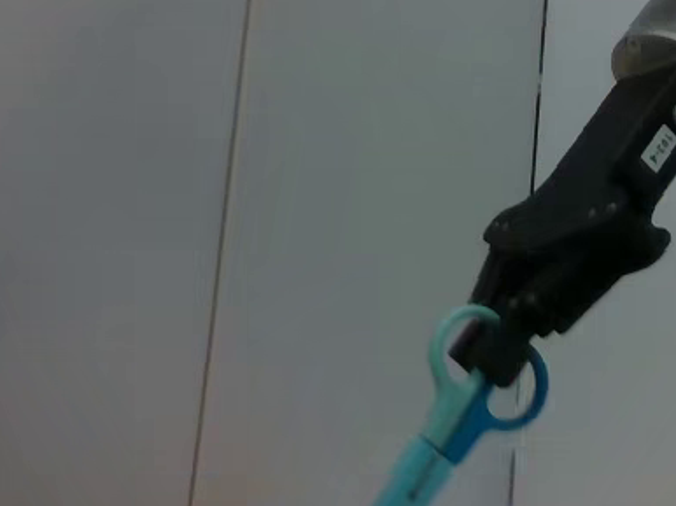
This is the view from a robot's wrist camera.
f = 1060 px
<question>Say whether pixel (160, 461) sits closer to the lens than pixel (617, 18) does.
A) Yes
B) No</question>
<answer>A) Yes</answer>
<question>Say whether pixel (431, 79) sits closer to the lens than pixel (69, 11) does.
A) Yes
B) No</question>
<answer>B) No</answer>
<question>Say whether pixel (6, 203) sits closer to the lens than pixel (426, 270) does.
A) Yes
B) No</question>
<answer>A) Yes</answer>
<question>Compute the depth of pixel (81, 463) in camera coordinates.
A) 94.2 cm
B) 53.8 cm</question>
<answer>B) 53.8 cm</answer>
